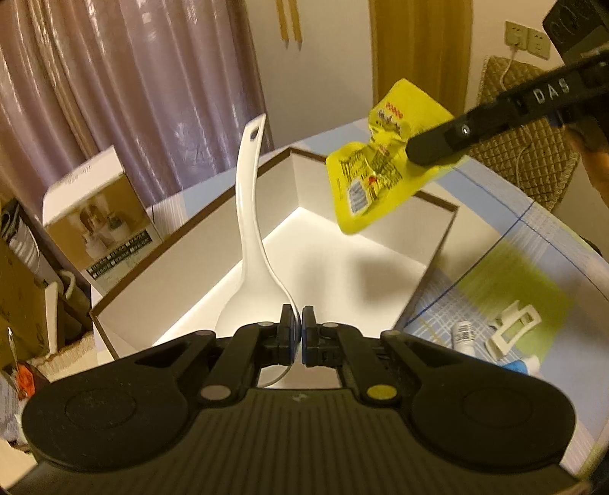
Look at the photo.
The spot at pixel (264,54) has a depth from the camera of 40.6 inches.
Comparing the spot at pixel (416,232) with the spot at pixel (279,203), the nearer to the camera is the spot at pixel (416,232).
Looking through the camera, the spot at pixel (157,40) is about 35.0 inches away.
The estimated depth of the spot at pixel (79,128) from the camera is 34.3 inches.
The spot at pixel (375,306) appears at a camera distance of 13.1 inches.
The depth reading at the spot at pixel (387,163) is 6.2 inches.
